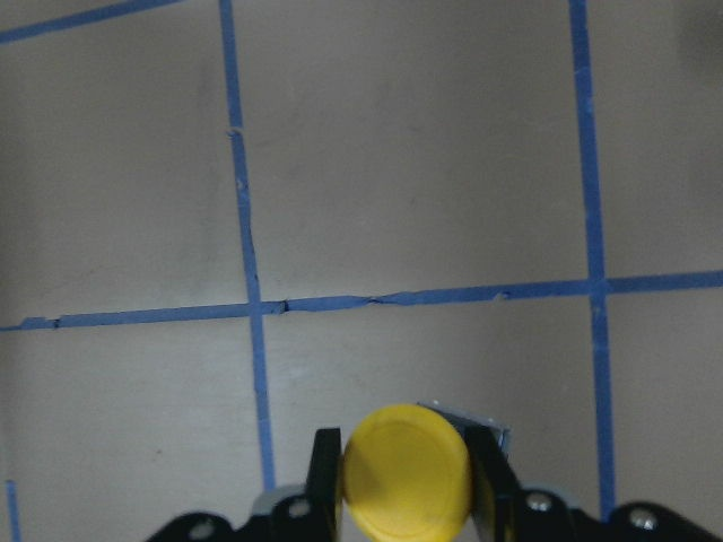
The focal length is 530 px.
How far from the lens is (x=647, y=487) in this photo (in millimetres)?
337

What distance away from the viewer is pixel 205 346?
1.336ft

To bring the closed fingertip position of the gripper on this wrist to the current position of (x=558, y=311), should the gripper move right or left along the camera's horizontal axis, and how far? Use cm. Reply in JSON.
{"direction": "right", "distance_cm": 11.5}

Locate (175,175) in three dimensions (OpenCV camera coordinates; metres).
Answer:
(-0.144, -0.073, 0.403)

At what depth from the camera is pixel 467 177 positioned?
35.2cm

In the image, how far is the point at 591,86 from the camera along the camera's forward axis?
33.0cm

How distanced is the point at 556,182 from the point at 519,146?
0.034 m

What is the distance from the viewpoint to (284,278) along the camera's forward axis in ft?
1.272

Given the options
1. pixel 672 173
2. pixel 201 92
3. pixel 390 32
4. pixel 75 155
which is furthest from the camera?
pixel 75 155

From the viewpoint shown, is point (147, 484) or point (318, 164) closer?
point (318, 164)

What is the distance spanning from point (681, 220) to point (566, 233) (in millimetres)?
67

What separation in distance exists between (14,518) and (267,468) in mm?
256

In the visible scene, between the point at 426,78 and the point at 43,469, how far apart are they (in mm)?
451

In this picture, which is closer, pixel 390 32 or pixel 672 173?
pixel 672 173

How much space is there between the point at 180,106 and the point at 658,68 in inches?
12.94

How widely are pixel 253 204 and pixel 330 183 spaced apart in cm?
6.1

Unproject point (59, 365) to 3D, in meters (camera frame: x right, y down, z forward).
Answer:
(-0.257, 0.079, 0.442)

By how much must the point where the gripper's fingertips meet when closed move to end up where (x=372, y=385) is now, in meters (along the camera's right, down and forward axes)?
(-0.006, 0.025, 0.217)

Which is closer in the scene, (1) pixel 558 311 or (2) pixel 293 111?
(1) pixel 558 311

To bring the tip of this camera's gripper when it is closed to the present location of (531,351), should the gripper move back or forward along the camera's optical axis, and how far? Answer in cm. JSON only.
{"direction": "forward", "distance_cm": 18.9}

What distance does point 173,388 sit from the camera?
41.7 centimetres

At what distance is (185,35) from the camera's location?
15.48 inches

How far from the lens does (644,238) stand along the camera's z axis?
0.328 metres

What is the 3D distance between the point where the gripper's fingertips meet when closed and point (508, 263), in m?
0.216

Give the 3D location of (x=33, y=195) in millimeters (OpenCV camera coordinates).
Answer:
(-275, -63, 436)

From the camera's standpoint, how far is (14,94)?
0.434 m

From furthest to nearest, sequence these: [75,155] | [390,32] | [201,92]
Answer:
[75,155] → [201,92] → [390,32]
